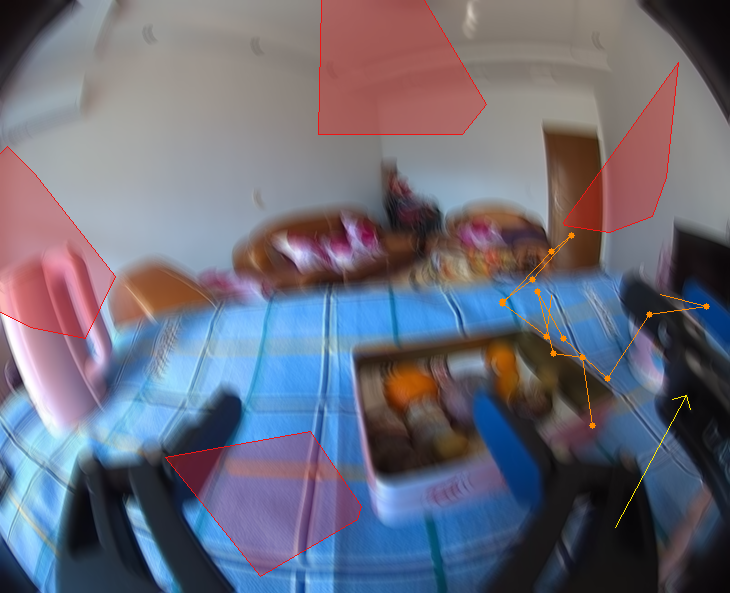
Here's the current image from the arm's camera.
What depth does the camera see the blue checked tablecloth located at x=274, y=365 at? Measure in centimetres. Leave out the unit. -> 30.2
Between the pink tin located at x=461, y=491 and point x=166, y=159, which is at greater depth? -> point x=166, y=159
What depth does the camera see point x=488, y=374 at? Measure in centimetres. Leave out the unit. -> 19.2
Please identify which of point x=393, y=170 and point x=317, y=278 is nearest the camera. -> point x=317, y=278
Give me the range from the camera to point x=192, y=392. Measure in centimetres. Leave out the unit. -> 27.4
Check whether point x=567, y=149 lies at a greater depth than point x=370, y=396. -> Yes
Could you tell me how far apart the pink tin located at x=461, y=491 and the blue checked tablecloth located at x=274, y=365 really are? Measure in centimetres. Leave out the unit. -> 23.4
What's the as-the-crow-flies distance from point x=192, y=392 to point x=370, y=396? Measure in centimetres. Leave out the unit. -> 20.4
